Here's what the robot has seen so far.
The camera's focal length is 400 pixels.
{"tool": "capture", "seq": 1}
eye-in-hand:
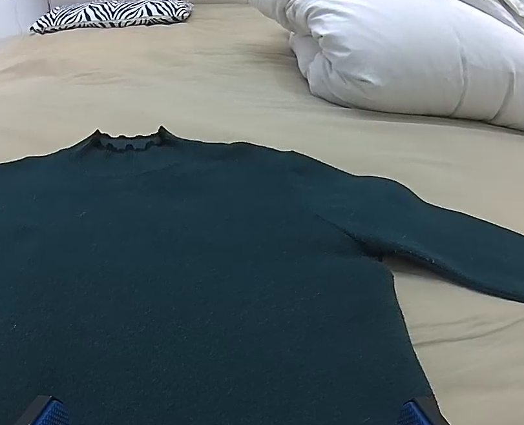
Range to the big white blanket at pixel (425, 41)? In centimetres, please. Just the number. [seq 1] 68.3
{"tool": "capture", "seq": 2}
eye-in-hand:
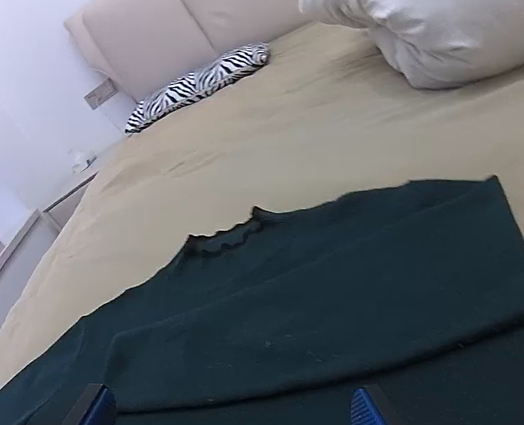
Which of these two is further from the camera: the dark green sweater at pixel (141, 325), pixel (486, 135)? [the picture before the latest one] pixel (486, 135)
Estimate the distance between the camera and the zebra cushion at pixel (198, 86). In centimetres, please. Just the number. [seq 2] 143.5
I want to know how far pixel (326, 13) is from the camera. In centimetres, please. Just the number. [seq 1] 67.1
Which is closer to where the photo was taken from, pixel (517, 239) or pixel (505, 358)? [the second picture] pixel (505, 358)
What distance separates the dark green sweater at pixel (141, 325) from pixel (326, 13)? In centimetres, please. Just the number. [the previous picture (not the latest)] 63.1
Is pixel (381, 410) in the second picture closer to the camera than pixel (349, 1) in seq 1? yes
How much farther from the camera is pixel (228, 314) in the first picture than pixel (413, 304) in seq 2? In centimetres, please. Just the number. 5.4
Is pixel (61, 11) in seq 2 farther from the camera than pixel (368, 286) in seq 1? yes
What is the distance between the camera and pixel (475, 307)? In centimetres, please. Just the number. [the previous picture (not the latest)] 36.4
